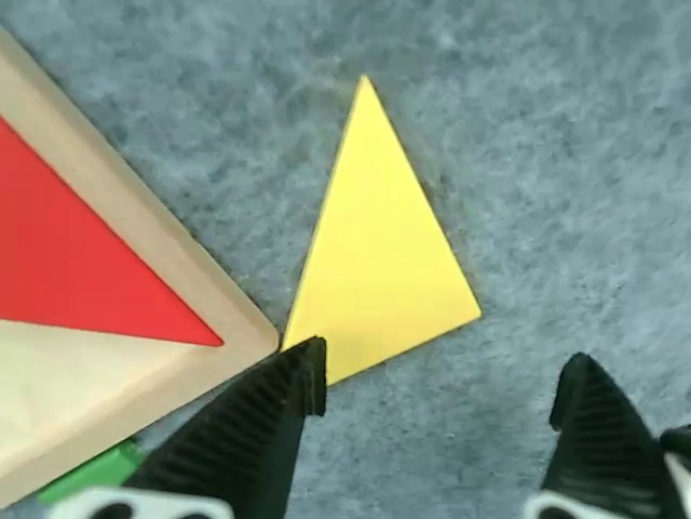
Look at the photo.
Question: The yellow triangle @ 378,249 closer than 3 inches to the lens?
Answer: No.

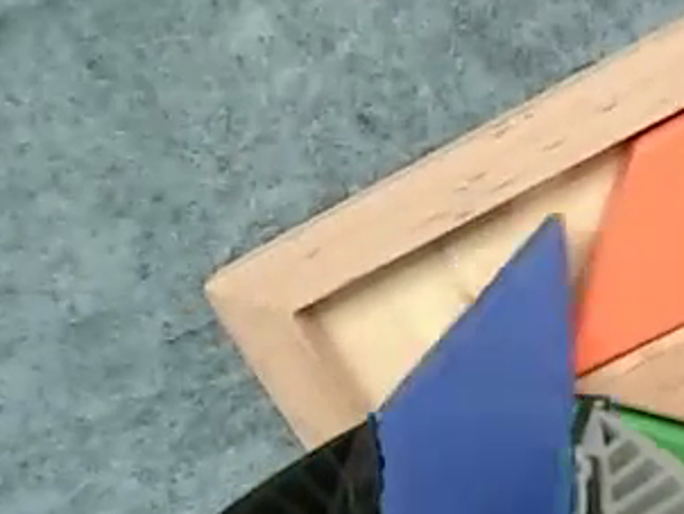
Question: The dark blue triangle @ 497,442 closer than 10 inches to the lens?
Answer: Yes.

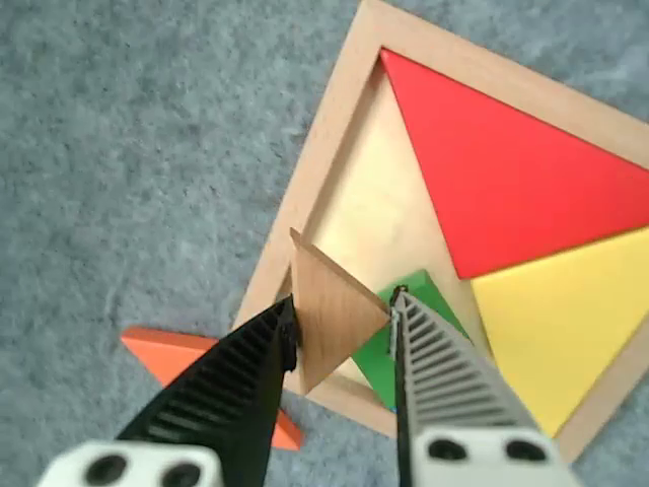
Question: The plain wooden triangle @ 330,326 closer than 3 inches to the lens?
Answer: No.

